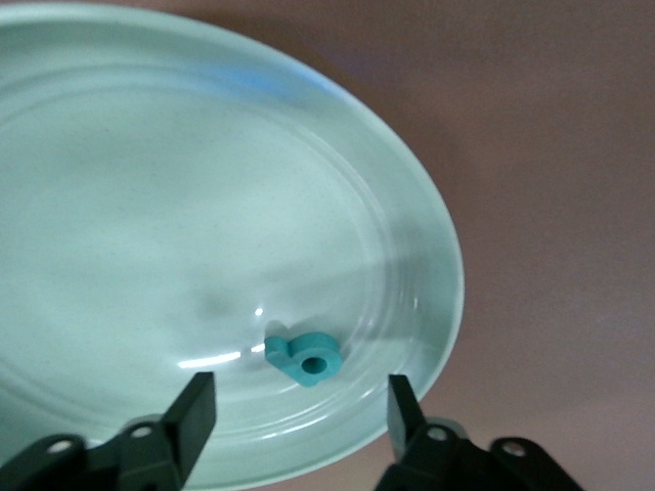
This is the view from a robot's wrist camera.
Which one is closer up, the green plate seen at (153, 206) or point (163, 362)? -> The green plate seen at (153, 206) is closer to the camera.
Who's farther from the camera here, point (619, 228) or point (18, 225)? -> Farther: point (619, 228)
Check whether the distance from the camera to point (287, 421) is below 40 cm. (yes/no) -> Yes.
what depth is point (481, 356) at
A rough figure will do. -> Maybe 19 cm.
